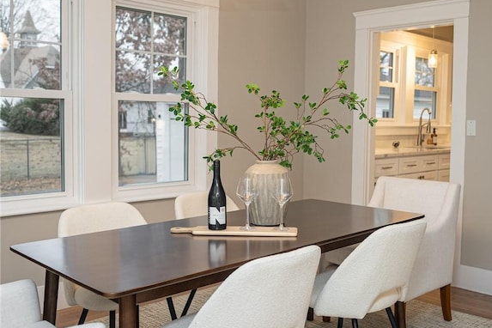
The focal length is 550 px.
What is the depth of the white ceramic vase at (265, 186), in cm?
248.4
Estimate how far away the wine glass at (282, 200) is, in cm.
245.7
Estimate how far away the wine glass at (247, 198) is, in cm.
244.3
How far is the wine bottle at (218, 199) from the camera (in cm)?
238.7
